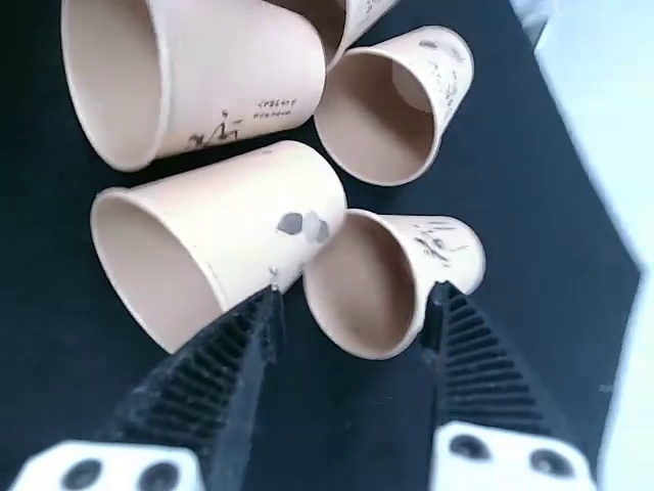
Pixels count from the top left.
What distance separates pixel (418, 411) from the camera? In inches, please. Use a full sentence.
The camera is separated from pixel (418, 411) by 12.0 inches.

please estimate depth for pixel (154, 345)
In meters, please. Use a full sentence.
Measured from the camera, pixel (154, 345) is 0.203 meters away.

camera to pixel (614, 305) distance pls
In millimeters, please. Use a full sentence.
Along the camera's viewing axis, pixel (614, 305) is 511 millimeters out.

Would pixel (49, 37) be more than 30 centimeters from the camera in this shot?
No.

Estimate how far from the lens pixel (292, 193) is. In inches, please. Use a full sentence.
The estimated depth of pixel (292, 193) from the camera is 7.3 inches.

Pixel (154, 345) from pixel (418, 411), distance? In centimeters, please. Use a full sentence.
Taking depth into account, pixel (154, 345) and pixel (418, 411) are 18.2 centimeters apart.

